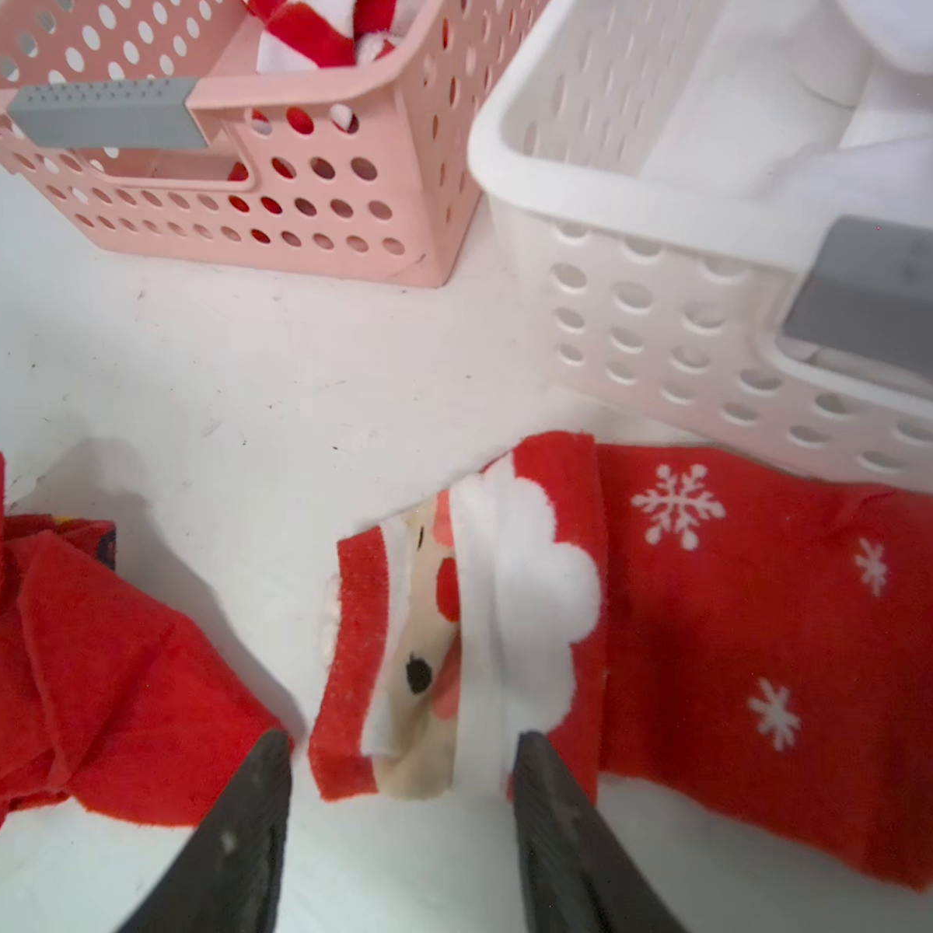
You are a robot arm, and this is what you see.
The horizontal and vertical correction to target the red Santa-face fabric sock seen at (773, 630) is 86 mm right and 3 mm up.
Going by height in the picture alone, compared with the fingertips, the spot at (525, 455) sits higher.
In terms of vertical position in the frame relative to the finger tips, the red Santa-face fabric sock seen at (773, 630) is further up.
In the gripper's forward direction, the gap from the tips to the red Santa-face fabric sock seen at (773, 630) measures 28 mm.
